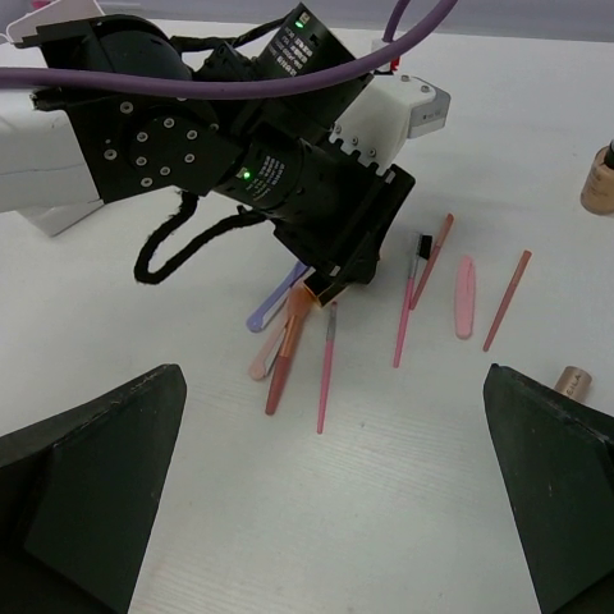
Input: If the sticks at pixel (x=326, y=365) were turned to face the short rose-gold tube at pixel (x=569, y=381), would it be facing to the right or left in the photo?
Output: Right.
Input: Reading this image like a line of English text, which would you reach first, the sticks at pixel (x=326, y=365) or the short rose-gold tube at pixel (x=569, y=381)?
Output: The sticks.
